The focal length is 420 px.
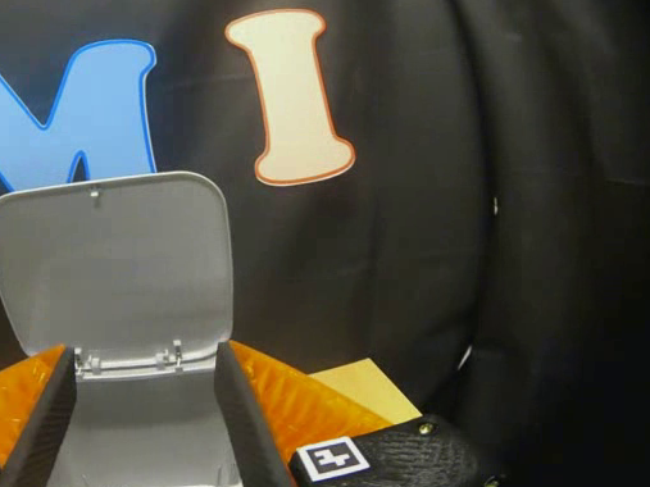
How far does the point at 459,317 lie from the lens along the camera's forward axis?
0.83m

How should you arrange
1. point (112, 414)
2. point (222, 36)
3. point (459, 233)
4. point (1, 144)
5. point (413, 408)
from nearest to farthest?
point (112, 414) < point (1, 144) < point (222, 36) < point (413, 408) < point (459, 233)

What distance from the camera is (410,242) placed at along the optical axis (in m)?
0.75

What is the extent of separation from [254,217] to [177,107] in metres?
0.22

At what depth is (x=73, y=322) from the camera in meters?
0.29

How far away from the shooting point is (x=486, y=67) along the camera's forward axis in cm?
70.4

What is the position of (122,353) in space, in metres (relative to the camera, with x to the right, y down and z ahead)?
(-0.168, 0.117, 0.324)

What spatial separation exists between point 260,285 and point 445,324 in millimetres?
419

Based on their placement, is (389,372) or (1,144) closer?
(1,144)

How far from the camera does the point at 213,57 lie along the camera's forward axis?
1.728ft

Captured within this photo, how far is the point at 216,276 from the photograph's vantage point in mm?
324

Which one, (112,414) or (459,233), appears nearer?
(112,414)

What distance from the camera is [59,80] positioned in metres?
0.42

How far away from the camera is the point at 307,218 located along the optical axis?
0.66 m

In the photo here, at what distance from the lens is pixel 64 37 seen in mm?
412

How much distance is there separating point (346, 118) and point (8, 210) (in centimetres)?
54.2

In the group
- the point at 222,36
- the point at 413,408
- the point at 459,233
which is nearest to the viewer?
the point at 222,36

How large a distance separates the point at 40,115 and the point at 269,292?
1.526ft

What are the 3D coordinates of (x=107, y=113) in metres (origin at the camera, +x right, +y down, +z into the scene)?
(-0.285, -0.198, 0.467)

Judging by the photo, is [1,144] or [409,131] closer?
[1,144]

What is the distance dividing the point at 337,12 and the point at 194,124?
348 mm

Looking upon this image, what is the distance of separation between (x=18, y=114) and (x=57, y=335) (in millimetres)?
362

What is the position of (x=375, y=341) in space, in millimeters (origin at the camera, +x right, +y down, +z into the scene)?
(110, 213, 789)
